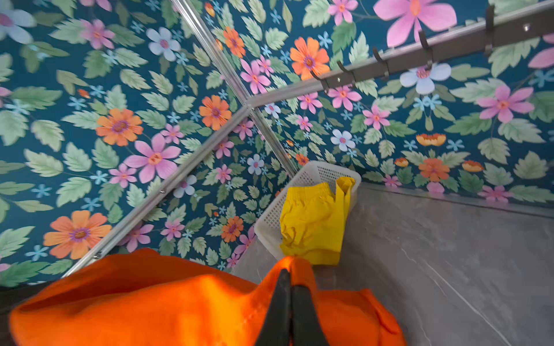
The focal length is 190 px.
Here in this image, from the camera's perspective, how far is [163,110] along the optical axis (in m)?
0.621

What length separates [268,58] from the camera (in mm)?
596

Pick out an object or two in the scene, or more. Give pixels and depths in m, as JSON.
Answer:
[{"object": "yellow shorts", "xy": [312, 221], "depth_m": 0.667}]

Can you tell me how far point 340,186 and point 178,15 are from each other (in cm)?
74.7

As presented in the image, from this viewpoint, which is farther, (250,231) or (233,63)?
(250,231)

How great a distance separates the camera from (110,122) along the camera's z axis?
0.539 m

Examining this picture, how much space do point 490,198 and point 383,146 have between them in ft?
0.942

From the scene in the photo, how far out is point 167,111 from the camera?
62.9 centimetres

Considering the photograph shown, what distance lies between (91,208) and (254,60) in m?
0.616

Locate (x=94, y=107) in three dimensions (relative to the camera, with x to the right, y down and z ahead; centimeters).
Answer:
(-52.3, -14.7, 51.5)

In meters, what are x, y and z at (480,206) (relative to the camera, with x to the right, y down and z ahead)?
(0.486, 0.095, 0.494)

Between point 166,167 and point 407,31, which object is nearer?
point 407,31

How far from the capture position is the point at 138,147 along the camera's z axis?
585 mm

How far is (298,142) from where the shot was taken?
82.4 cm

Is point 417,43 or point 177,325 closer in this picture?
point 177,325

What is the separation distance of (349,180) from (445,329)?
38.1 centimetres

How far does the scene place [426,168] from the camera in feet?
1.823

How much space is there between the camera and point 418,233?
52.1 cm
